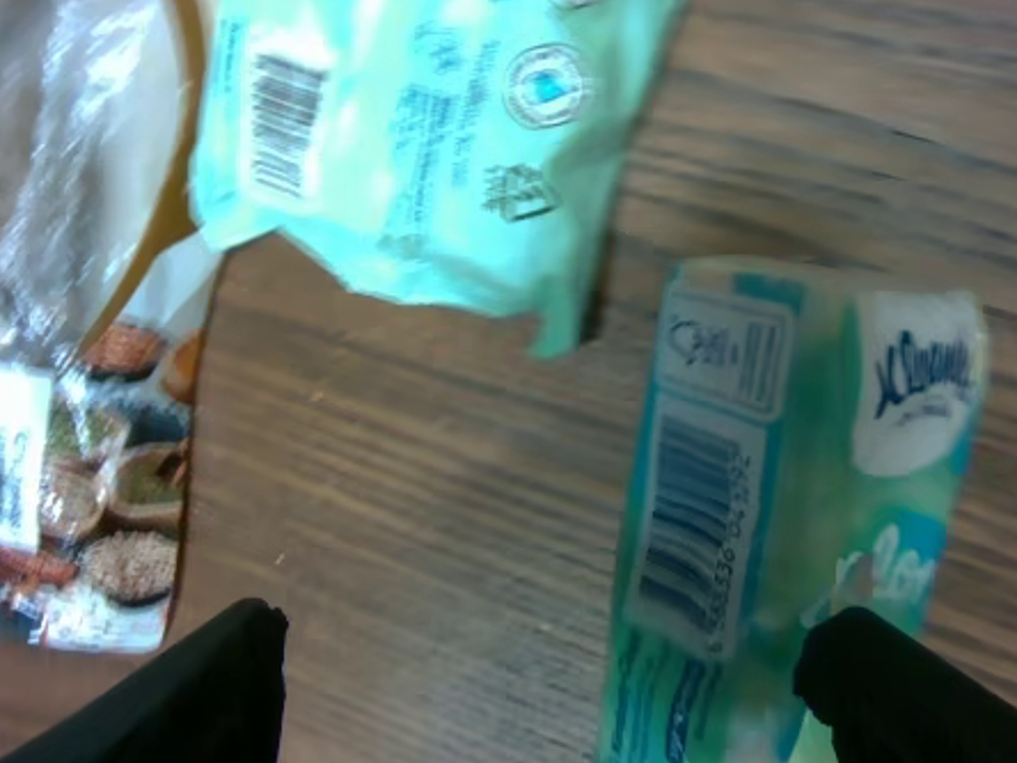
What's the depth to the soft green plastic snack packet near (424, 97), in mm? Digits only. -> 117
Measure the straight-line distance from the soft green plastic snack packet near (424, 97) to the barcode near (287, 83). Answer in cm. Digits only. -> 2.6
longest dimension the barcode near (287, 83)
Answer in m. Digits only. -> 0.021
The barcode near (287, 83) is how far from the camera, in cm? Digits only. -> 12.4
